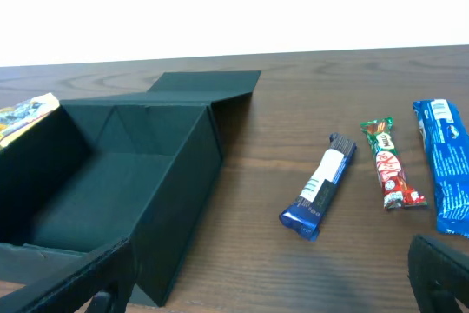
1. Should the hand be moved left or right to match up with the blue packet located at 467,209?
right
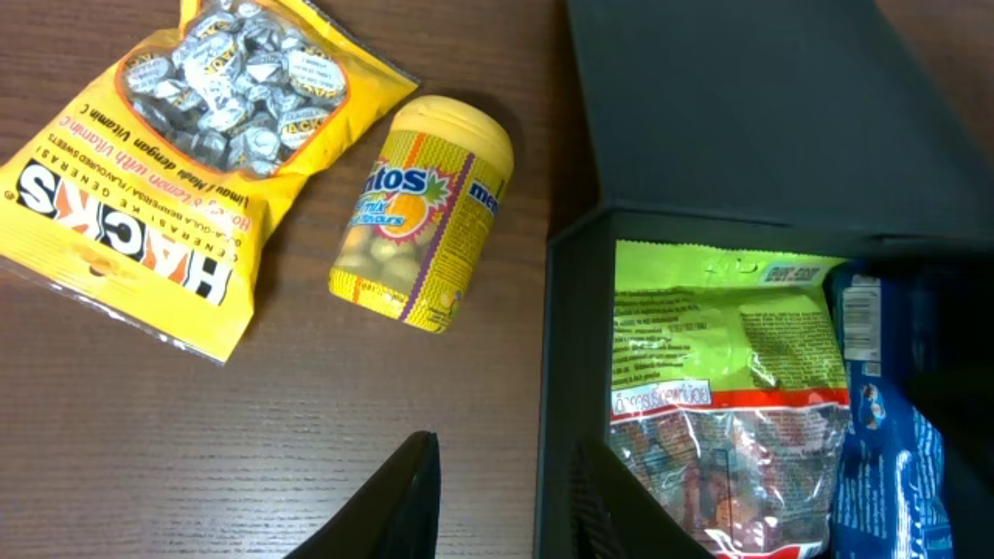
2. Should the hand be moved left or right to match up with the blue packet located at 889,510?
right
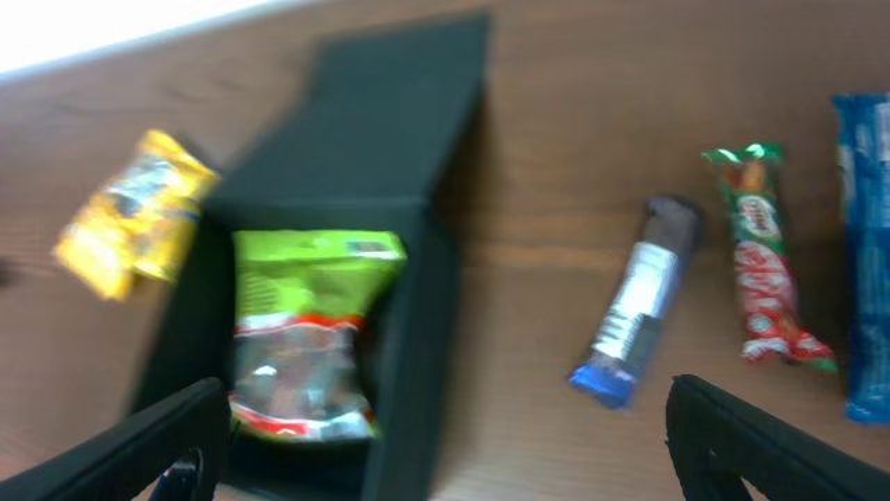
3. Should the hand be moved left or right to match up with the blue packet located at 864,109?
right
